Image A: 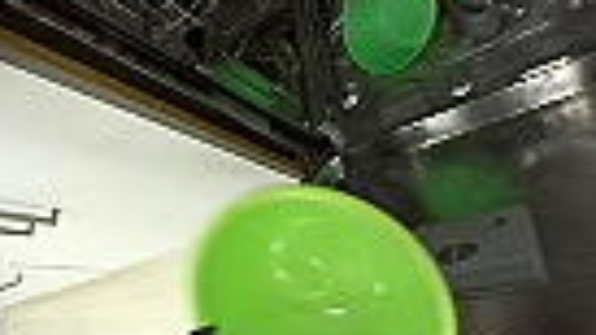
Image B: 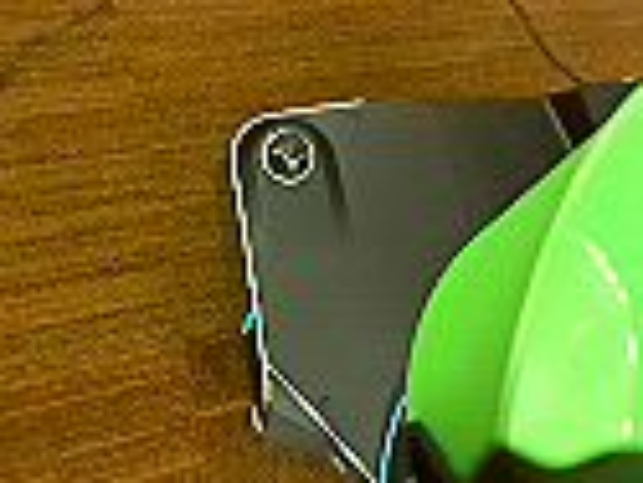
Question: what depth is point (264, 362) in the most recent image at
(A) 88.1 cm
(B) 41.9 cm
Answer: B

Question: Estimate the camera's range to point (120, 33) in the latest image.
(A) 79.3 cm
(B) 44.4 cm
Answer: A

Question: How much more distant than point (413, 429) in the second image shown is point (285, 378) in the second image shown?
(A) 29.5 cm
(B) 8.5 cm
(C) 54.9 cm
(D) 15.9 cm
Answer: A

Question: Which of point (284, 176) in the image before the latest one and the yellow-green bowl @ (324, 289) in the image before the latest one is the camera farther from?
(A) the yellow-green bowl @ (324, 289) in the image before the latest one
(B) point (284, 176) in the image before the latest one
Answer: B

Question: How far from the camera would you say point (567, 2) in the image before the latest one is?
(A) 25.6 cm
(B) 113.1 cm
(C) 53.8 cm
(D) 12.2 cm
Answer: C

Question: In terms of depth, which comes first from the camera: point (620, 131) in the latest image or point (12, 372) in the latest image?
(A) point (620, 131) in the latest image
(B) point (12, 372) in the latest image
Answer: A

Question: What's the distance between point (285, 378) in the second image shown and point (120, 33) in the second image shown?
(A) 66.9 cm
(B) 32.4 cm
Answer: A

